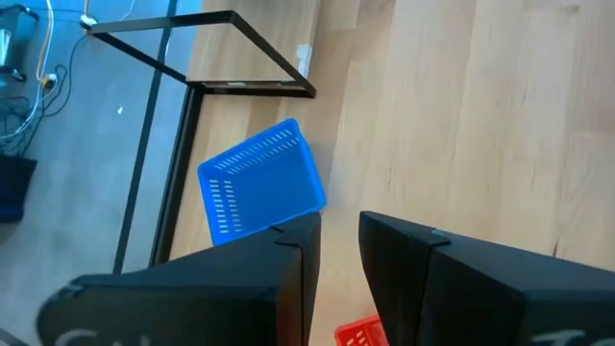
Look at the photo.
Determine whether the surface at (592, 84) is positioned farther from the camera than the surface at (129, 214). No.
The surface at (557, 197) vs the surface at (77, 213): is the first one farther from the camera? No.
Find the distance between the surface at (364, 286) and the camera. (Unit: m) ~0.360 meters.
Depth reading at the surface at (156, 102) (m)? ~1.817 meters.
